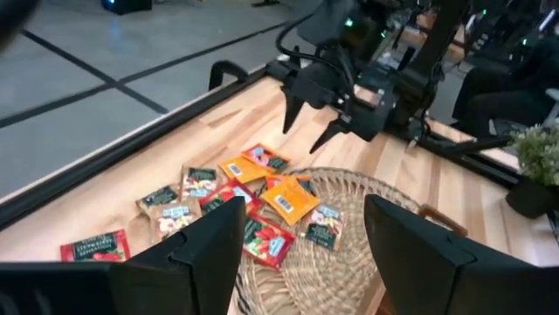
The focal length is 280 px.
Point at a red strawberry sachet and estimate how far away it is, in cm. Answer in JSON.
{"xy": [268, 241], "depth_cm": 38.2}
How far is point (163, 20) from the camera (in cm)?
305.5
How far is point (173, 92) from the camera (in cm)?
209.1
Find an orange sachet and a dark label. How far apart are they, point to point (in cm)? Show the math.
Orange sachet: at (288, 198), depth ≈ 44.1 cm
Dark label: at (163, 196), depth ≈ 40.3 cm
Offset across the image ≈ 18.0 cm
Depth offset = 44.1 - 40.3 = 3.8 cm
Distance = √(offset across the image² + depth offset²) = √(18.0² + 3.8²) = 18.4 cm
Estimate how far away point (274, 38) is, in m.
3.449
